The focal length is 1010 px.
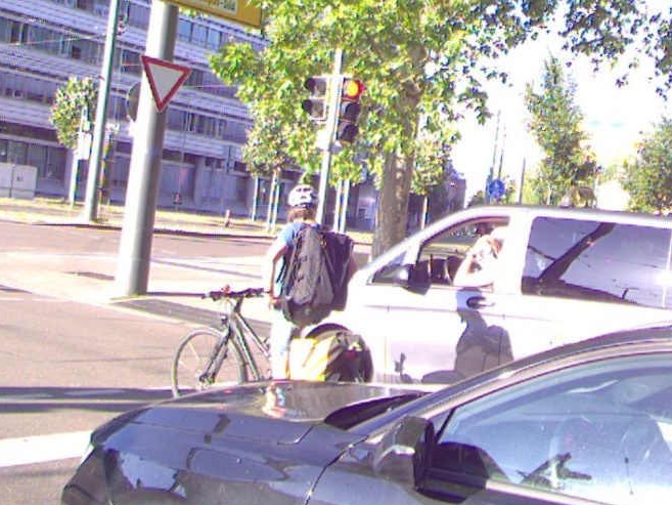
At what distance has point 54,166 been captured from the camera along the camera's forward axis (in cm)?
7252

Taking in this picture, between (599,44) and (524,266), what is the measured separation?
454 inches

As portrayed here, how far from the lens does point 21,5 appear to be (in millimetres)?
67567

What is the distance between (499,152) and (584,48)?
3119 centimetres

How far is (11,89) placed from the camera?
6788cm

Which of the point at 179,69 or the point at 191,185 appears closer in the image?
the point at 179,69

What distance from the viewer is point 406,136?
17599 millimetres

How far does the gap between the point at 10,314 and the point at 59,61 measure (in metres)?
61.0

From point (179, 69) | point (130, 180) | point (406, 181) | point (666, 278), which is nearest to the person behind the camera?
point (666, 278)

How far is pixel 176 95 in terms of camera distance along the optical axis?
602 inches

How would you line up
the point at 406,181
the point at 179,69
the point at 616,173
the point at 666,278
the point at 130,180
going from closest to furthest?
the point at 666,278
the point at 179,69
the point at 406,181
the point at 616,173
the point at 130,180

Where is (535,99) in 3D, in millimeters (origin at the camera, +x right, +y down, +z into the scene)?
(7639, -5577, 37725)

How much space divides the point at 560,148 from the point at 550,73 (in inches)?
112

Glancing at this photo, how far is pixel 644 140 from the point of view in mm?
43552

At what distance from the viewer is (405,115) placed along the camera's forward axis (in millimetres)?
15553

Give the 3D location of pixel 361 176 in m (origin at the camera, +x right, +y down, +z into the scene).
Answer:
(0.44, -1.15, 15.89)

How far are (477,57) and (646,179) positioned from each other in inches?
1180

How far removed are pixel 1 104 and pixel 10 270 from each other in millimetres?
52894

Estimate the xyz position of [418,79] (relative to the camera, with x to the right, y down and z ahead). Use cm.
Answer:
(148, -288, 1739)

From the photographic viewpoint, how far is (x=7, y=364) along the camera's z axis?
29.5ft

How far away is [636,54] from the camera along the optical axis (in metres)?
17.1

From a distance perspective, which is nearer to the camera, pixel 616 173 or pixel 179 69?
pixel 179 69
